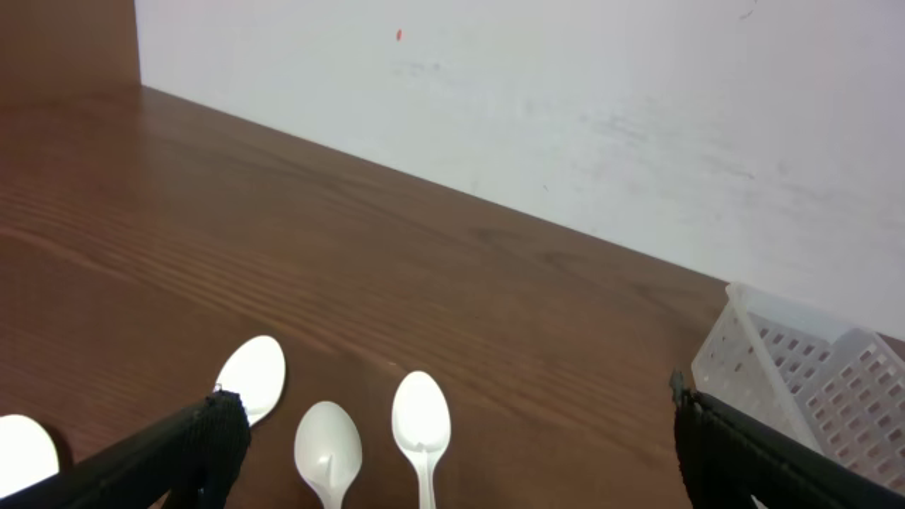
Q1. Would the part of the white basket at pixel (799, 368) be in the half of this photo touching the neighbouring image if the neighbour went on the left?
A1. no

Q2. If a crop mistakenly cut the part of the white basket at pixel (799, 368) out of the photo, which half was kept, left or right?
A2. left

